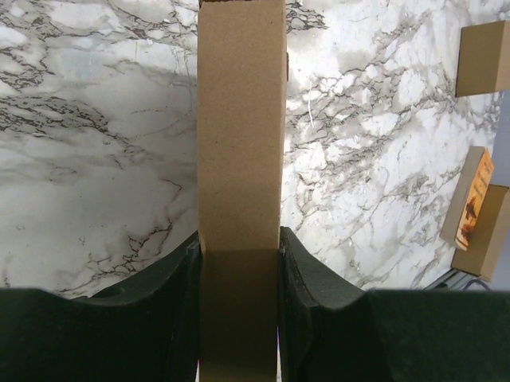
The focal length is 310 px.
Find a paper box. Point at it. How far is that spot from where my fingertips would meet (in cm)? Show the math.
Where the fingertips would meet: at (242, 233), depth ≈ 14.9 cm
Paper box: at (241, 33), depth ≈ 10.2 cm
Forward = object depth − fingertip depth = 10.2 − 14.9 = -4.7 cm
Right of the fingertips ≈ 0.2 cm
Down from the fingertips ≈ -7.1 cm
Total distance = √(forward² + right² + down²) = √((-4.7)² + 0.2² + (-7.1)²) = 8.5 cm
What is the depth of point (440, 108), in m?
0.451
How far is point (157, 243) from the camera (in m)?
0.216
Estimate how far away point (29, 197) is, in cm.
16.4
